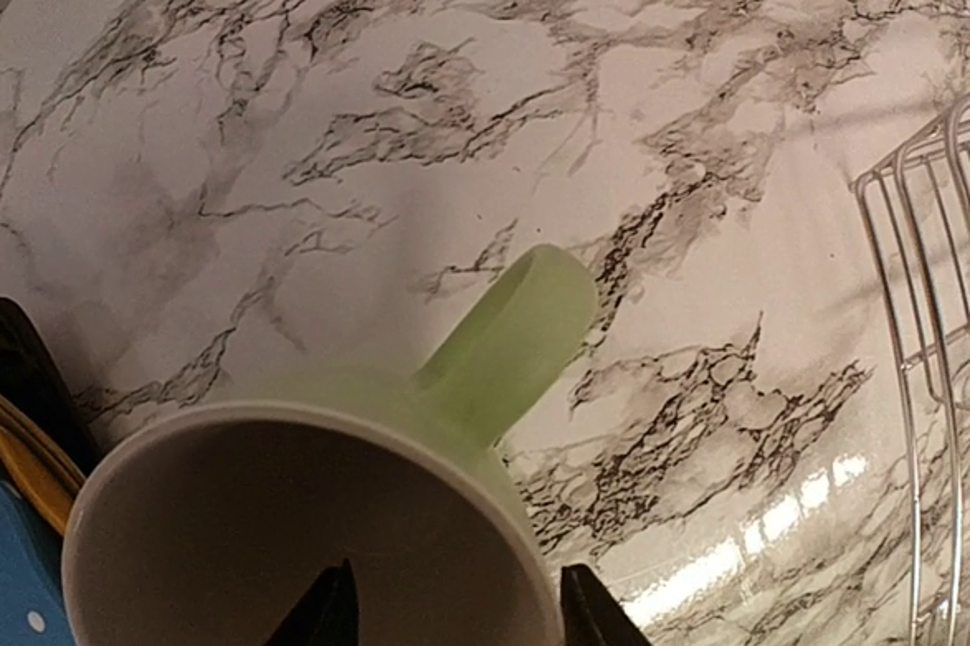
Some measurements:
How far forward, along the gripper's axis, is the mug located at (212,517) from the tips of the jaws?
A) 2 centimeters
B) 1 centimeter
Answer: A)
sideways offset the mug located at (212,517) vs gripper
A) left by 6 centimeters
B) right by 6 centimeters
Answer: A)
